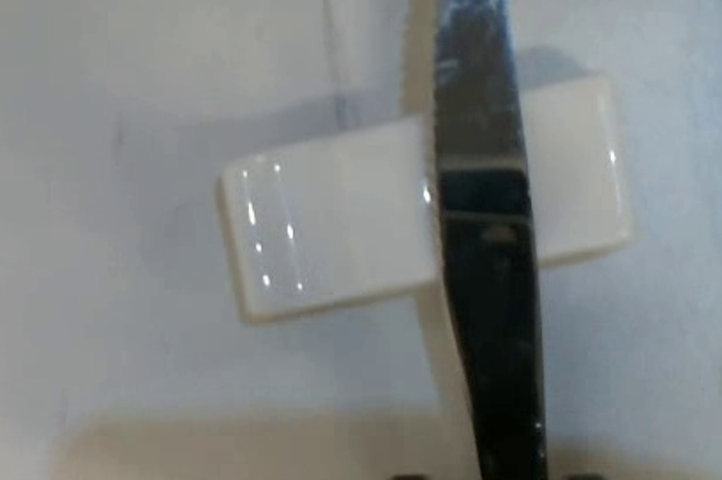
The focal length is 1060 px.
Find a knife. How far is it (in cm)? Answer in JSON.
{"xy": [479, 138], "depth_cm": 19.0}
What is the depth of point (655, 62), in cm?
20.0
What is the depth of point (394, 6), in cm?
20.7
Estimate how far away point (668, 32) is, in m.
0.199
